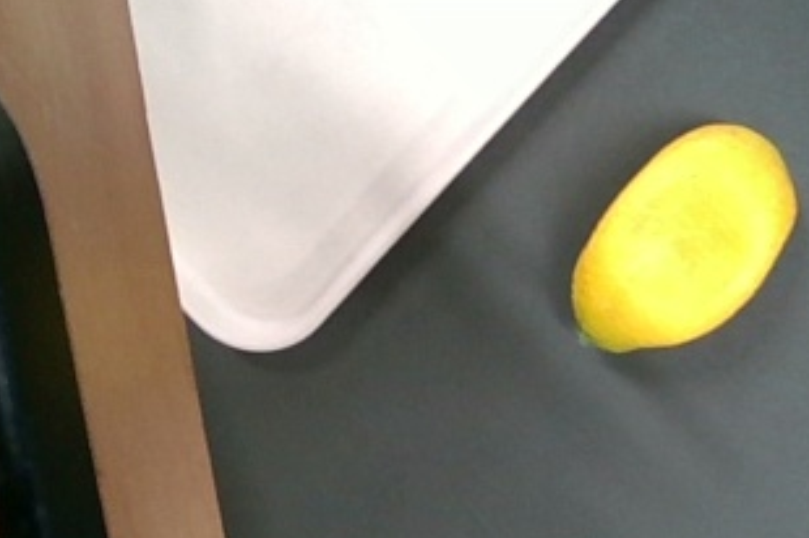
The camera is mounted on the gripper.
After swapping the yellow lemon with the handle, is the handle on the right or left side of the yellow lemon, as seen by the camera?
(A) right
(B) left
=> A
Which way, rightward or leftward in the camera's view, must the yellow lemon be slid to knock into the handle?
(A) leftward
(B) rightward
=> A
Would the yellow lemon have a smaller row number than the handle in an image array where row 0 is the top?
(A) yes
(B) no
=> A
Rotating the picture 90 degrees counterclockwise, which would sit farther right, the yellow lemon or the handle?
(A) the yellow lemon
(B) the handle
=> B
